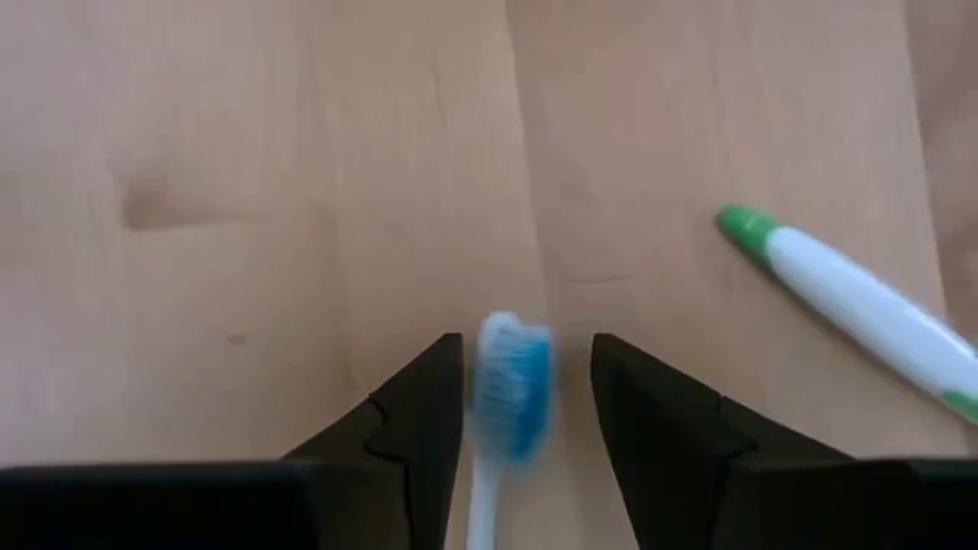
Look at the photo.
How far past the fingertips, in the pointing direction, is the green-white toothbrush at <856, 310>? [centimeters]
0.5 cm
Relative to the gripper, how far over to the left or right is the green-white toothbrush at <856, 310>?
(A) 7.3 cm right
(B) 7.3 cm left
A
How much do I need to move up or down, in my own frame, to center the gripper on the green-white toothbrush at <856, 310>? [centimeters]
0.8 cm up
